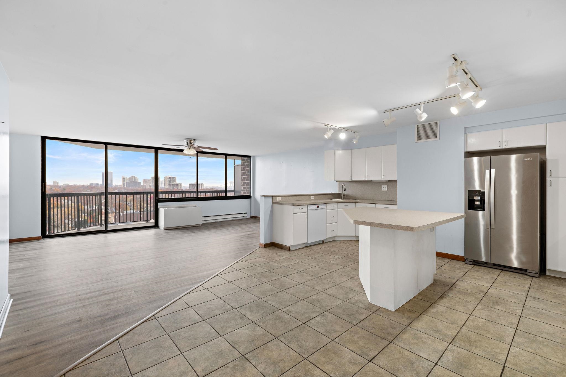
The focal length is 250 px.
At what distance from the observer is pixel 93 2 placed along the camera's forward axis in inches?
62.5

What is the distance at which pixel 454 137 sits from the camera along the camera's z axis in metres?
4.23

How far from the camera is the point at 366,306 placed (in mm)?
2564

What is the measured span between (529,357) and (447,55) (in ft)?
7.94

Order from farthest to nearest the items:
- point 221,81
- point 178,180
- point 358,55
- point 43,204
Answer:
point 178,180 → point 43,204 → point 221,81 → point 358,55

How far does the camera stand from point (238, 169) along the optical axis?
9.98 metres

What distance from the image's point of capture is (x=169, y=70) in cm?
255

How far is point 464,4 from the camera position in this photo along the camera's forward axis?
1.61 meters

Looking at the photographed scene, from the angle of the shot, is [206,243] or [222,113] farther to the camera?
[206,243]

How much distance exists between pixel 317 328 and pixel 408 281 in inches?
45.9

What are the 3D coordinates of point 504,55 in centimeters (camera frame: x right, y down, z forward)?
(194, -117, 224)

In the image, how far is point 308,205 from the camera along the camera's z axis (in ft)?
16.5

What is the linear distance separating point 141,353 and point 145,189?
21.5ft

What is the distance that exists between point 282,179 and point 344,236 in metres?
3.46

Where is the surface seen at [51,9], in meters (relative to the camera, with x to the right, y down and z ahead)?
(-1.50, -1.16, 1.65)

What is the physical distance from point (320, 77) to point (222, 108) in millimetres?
1690

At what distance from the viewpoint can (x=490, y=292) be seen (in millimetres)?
2900

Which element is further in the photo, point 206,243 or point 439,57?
point 206,243

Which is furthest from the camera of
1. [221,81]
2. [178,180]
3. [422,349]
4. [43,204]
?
[178,180]

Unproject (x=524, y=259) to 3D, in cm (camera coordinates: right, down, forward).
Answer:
(332, 97, 350)

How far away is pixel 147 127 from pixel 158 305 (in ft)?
12.0

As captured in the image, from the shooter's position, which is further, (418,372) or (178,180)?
(178,180)

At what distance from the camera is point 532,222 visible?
3447 mm
